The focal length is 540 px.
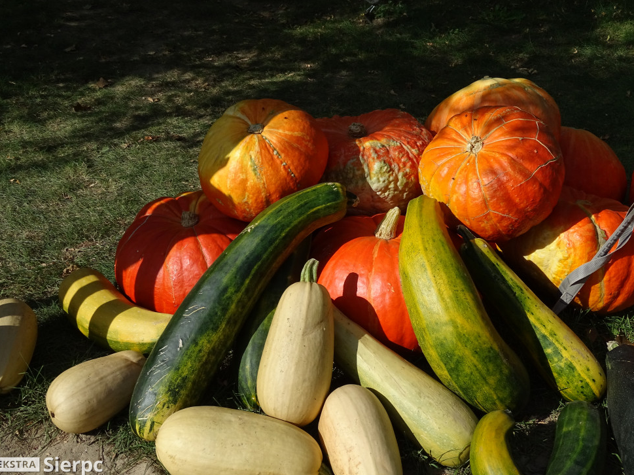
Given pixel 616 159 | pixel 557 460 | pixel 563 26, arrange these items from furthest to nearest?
1. pixel 563 26
2. pixel 616 159
3. pixel 557 460

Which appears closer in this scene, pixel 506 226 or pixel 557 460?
pixel 557 460

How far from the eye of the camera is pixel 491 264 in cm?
298

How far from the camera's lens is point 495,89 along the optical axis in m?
3.92

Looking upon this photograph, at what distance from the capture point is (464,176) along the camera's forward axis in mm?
3035

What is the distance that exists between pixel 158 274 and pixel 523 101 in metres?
2.77

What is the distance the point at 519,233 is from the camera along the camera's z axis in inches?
124

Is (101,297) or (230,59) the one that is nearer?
(101,297)

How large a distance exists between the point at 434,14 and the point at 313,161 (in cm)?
633

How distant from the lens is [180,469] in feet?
7.62

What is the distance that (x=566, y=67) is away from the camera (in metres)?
7.02

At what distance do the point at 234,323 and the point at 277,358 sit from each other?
0.43 metres

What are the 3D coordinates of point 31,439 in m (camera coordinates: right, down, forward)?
(-1.48, 1.05, 2.81)

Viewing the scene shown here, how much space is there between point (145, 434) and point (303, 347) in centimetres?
89

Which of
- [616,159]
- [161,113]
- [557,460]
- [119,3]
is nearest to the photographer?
[557,460]

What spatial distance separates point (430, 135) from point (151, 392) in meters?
2.48

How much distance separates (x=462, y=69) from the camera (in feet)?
23.6

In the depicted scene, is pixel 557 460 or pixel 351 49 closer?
pixel 557 460

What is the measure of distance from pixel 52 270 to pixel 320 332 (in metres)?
2.55

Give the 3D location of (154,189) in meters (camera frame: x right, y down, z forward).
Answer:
(-1.55, -0.46, 5.17)

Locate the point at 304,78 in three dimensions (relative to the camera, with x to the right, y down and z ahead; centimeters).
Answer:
(-17, -217, 732)

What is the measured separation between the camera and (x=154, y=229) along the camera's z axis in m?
3.54

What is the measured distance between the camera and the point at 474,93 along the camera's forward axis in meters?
4.03
